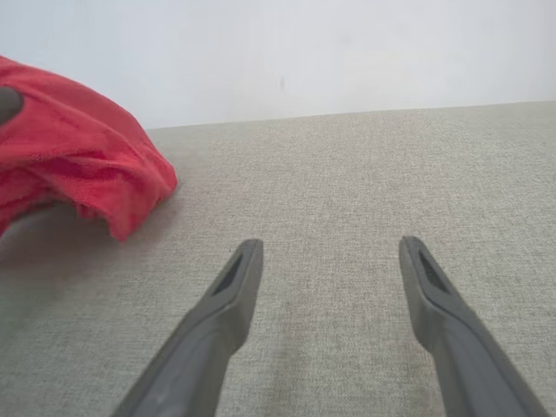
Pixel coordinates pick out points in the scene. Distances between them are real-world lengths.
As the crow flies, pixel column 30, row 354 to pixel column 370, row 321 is 159 mm.
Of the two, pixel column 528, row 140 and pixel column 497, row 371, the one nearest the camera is pixel column 497, row 371.
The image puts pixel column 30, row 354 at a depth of 173 mm.
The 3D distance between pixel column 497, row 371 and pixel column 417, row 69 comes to 515 mm.
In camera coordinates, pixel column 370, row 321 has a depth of 146 mm.
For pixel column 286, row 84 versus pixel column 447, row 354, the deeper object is pixel column 286, row 84.
